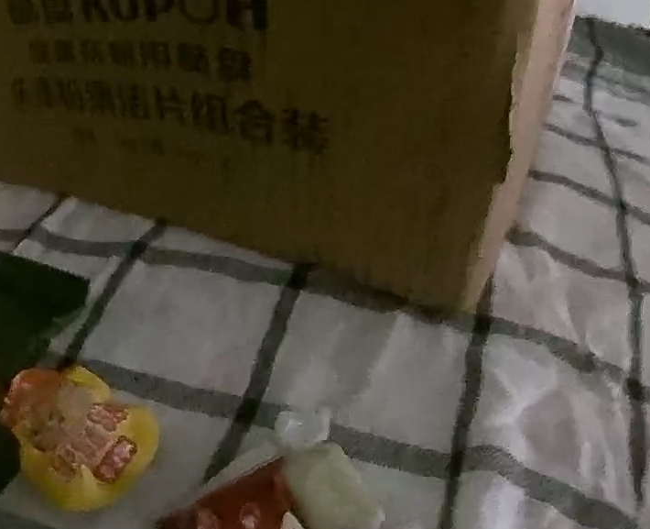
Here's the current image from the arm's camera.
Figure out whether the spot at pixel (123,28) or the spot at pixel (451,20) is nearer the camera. The spot at pixel (451,20)
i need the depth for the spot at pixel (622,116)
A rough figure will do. ~12 in
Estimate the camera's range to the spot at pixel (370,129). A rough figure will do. ~5 in
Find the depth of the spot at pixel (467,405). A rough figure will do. ~6 in
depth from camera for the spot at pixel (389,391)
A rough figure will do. ~6 in
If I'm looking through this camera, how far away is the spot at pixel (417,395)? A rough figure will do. ~6 in
